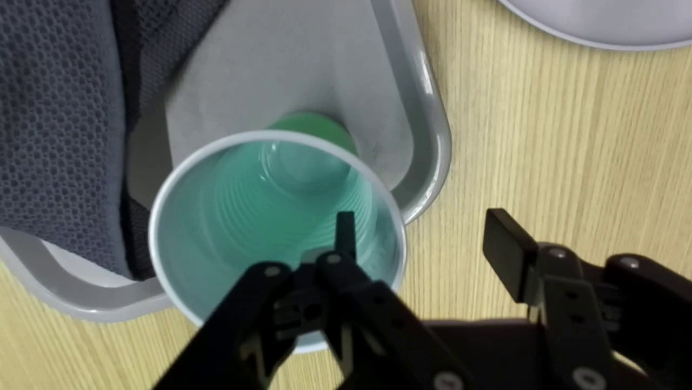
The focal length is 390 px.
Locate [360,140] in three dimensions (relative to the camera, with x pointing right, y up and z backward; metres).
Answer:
(0.007, 0.032, -0.250)

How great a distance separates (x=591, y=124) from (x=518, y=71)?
6.0 centimetres

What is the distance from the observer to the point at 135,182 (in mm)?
259

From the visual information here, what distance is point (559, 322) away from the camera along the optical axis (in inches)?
3.28

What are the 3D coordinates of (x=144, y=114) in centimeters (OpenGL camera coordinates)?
(-12.6, 4.7, -24.3)

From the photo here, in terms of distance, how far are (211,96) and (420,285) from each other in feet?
0.640

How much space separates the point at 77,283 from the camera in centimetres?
28.6

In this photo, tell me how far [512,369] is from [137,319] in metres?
0.308

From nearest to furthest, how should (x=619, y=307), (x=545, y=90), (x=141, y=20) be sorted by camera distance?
(x=619, y=307)
(x=141, y=20)
(x=545, y=90)

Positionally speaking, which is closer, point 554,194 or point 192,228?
point 192,228

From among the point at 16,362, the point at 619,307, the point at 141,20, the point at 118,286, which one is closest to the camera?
the point at 619,307

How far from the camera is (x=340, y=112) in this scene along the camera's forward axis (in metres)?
0.242

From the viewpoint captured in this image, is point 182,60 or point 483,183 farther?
point 483,183

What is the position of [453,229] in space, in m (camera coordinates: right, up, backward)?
(0.073, -0.028, -0.276)

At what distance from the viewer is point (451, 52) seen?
0.232 meters

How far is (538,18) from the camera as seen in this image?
21.5 centimetres

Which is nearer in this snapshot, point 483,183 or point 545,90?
point 545,90

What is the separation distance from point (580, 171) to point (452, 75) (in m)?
0.109

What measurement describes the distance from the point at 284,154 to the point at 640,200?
24.1 centimetres

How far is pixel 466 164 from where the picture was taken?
25.8 cm

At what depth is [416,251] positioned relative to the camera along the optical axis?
28.3cm

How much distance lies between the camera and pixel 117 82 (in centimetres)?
21.3

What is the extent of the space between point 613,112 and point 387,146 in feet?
0.464
